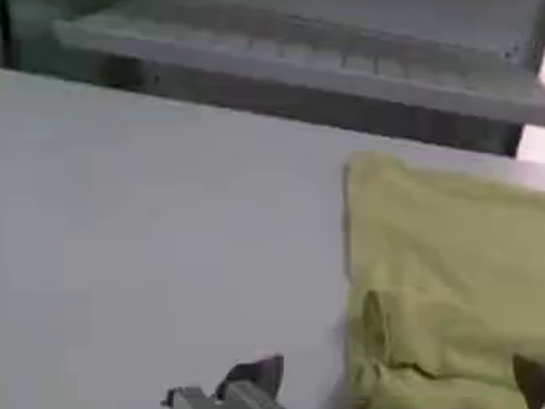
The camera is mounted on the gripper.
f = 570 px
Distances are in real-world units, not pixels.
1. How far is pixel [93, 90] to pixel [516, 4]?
around 1.018 m
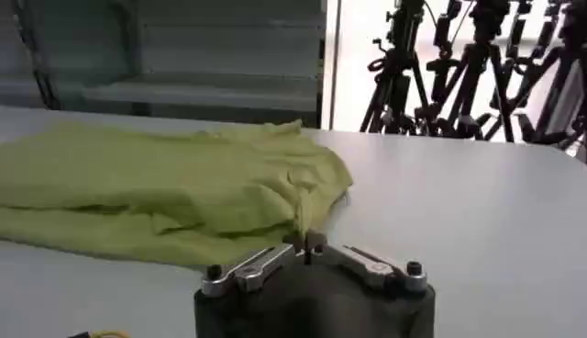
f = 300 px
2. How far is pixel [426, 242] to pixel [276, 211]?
around 0.137 m
